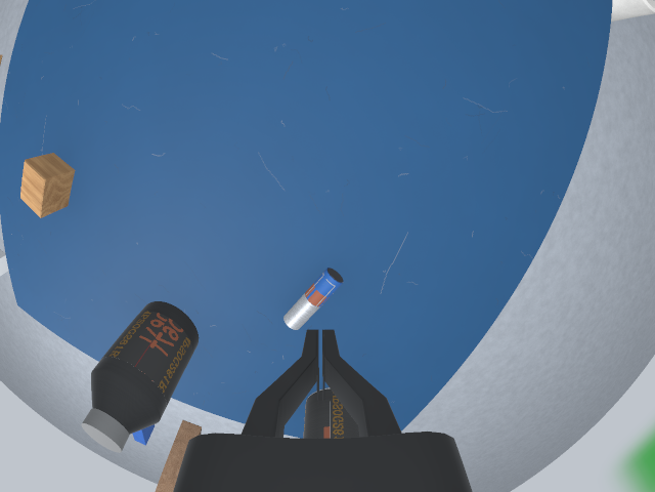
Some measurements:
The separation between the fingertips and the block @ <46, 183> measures 22.4 cm.
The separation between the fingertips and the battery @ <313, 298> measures 3.5 cm.
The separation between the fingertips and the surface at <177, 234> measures 12.2 cm.
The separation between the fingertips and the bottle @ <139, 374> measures 11.7 cm.
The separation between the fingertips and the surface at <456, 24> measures 21.3 cm.
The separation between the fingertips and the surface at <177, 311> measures 12.5 cm.
